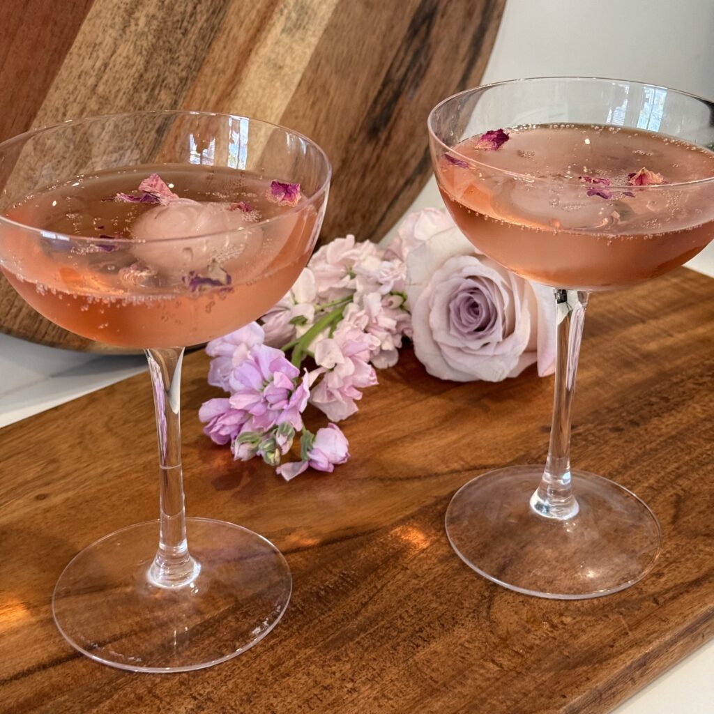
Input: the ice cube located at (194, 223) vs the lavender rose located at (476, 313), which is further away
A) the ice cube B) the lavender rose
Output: B)
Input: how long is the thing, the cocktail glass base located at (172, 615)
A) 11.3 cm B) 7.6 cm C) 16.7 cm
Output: B)
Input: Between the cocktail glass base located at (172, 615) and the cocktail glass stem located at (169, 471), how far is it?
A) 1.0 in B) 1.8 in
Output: B)
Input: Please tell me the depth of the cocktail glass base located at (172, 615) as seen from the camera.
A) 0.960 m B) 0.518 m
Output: B)
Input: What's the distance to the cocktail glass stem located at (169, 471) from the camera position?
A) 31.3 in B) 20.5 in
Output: B)
